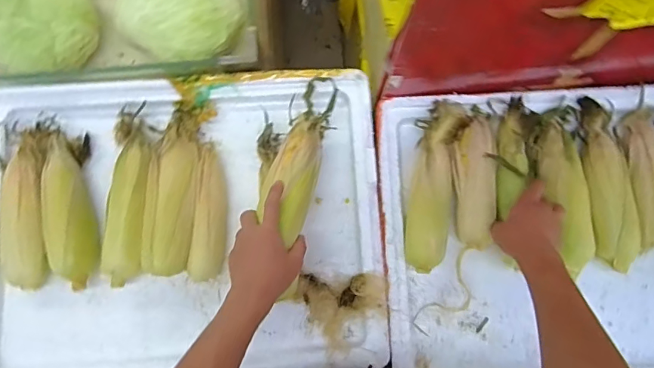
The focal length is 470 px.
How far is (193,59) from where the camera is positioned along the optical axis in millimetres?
717

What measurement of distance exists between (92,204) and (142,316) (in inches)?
7.09

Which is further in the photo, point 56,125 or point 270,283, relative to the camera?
point 56,125

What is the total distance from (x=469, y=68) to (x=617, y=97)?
9.27 inches

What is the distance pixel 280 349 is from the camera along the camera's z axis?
66.7 cm

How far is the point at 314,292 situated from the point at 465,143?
316mm

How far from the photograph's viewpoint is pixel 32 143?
27.60 inches

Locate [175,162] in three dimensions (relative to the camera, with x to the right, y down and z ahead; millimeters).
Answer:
(-219, -31, 678)

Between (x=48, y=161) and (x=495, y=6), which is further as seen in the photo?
(x=48, y=161)

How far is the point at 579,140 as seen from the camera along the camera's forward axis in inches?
28.36

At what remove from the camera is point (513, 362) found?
2.254ft

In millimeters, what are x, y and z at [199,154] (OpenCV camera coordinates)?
(-188, -43, 689)

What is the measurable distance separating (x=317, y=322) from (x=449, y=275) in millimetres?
211

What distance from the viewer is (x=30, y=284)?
0.676 m

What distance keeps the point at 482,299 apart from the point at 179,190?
0.473 metres

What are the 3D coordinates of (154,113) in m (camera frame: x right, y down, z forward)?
(-0.267, -0.109, 0.727)

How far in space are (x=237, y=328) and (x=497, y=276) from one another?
40.7cm

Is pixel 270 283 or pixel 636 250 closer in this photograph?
pixel 270 283

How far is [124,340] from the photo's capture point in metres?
0.672

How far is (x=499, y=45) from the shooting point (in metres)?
0.646

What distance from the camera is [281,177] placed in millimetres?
635
